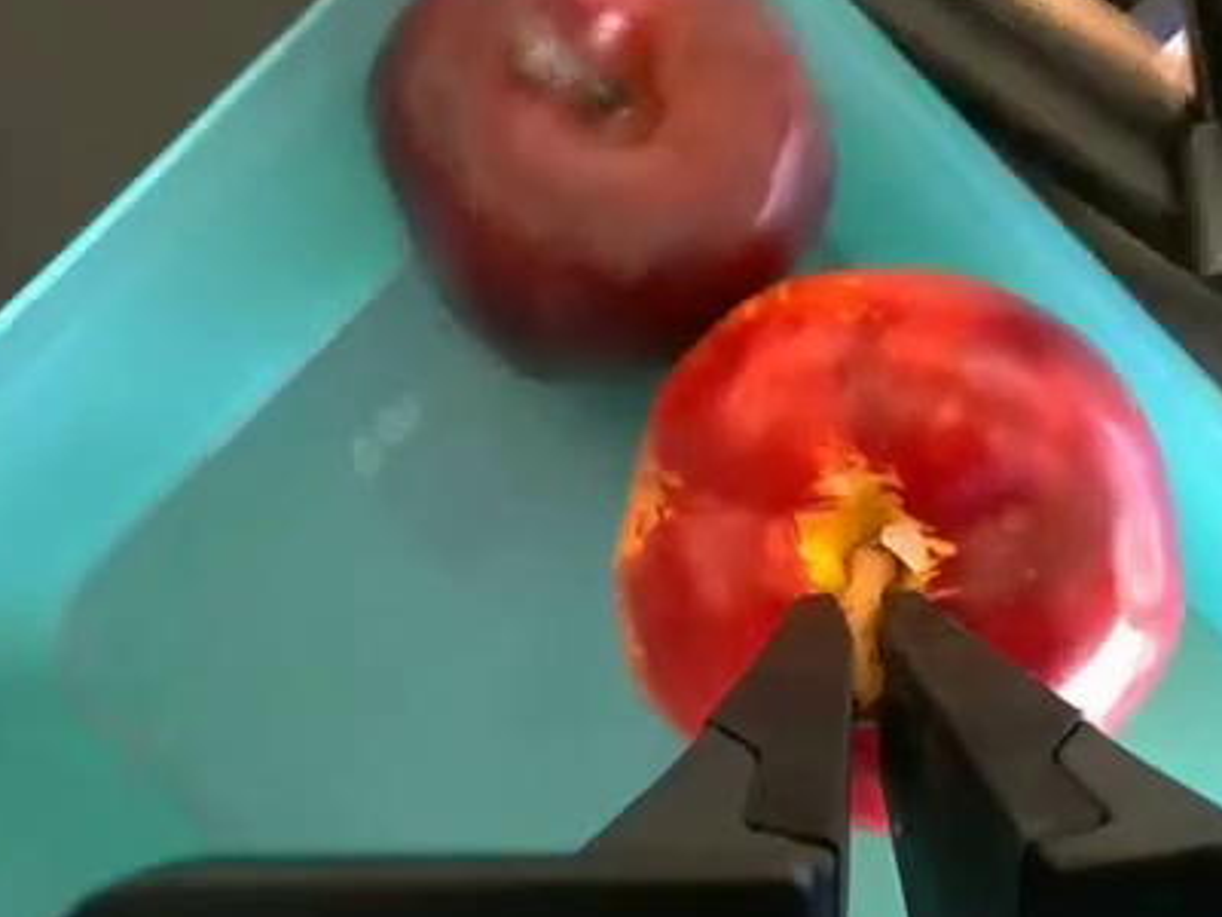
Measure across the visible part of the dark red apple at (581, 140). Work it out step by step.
Real size ~ 5.6 cm
Endpoints: (429, 248), (771, 7)
Size in the image = sqrt((771 - 429)**2 + (248 - 7)**2) = 418 px
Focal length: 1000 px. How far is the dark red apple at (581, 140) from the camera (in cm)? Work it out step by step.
Distance = focal length * real size / size in the image = 1000 * 5.6 / 418 = 13.4 cm
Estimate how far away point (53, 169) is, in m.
0.20
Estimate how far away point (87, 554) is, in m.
0.19
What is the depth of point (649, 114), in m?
0.13
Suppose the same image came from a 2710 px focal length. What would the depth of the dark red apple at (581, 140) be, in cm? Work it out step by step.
Distance = focal length * real size / size in the image = 2710 * 5.6 / 418 = 36.3 cm
